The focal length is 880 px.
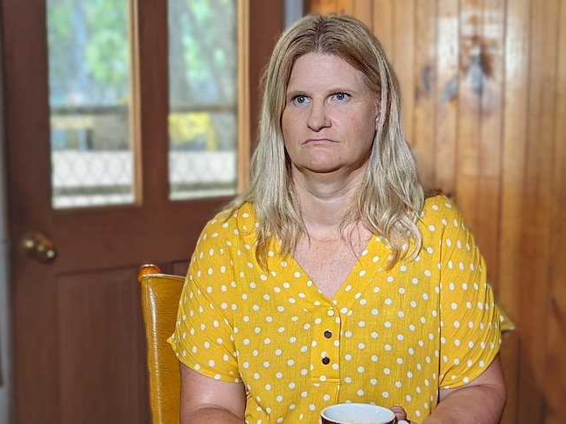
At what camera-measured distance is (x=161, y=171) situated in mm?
2485

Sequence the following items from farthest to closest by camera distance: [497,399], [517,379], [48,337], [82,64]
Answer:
[82,64] > [48,337] > [517,379] > [497,399]

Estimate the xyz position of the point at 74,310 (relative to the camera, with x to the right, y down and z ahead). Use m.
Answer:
(-0.57, 0.27, 2.39)

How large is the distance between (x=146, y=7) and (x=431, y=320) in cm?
140

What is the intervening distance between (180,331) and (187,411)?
13 centimetres

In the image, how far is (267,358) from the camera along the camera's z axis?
1.36 meters

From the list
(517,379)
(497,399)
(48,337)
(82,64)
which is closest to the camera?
(497,399)

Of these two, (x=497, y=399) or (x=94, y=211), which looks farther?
(x=94, y=211)

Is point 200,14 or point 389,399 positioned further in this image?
point 200,14

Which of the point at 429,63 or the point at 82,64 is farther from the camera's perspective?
the point at 82,64

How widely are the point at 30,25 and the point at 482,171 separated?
1.22 m

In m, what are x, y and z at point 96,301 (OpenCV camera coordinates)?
(-0.51, 0.25, 2.41)

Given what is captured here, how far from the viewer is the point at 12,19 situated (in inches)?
87.0

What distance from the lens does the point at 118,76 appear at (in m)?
2.56

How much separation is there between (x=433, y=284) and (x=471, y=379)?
154mm

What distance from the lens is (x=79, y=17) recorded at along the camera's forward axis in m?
2.82

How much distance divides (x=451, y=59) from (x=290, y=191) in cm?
106

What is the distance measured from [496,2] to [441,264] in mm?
1056

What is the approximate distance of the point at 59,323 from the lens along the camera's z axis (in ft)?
7.78

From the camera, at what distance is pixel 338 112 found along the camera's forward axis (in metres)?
1.34

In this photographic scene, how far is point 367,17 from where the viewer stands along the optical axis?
2589 mm

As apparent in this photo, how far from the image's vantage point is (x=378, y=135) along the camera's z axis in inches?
55.1

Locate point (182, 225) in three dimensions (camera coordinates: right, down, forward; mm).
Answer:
(-288, 40, 2525)
